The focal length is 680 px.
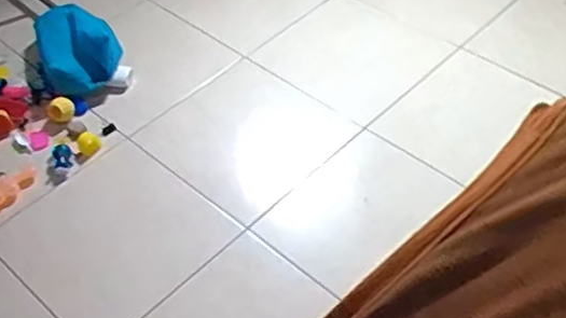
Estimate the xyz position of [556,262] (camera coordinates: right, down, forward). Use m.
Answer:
(0.263, 0.100, 0.671)

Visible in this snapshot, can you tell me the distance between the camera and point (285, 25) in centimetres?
202.6

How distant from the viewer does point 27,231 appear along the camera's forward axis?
1510 millimetres

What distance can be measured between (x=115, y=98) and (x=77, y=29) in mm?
202

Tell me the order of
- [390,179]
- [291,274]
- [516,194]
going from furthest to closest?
[390,179] > [291,274] > [516,194]

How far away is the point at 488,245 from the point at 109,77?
131.2 centimetres

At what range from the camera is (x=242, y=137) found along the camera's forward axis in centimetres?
191.3

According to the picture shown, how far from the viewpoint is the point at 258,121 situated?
1.930 meters

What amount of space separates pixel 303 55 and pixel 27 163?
0.824 meters

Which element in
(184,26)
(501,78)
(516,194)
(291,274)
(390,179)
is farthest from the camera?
(184,26)

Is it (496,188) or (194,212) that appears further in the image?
(194,212)

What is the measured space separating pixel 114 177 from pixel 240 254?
38.6 centimetres

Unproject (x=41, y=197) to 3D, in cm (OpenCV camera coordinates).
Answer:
(-56.4, 9.0, 156.8)

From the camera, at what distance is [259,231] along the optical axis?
155.1 cm

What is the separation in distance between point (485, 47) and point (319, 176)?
692 mm

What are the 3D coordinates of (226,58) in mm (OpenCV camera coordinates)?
(-158, -283, 1927)

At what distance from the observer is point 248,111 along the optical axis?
6.280 ft

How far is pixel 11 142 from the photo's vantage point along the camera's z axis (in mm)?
1658

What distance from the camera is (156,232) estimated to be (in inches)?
59.17

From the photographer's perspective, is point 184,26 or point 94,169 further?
point 184,26

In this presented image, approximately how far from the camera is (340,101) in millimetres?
1969

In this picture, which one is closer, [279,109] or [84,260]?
[84,260]

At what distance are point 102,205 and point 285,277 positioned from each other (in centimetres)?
45.9
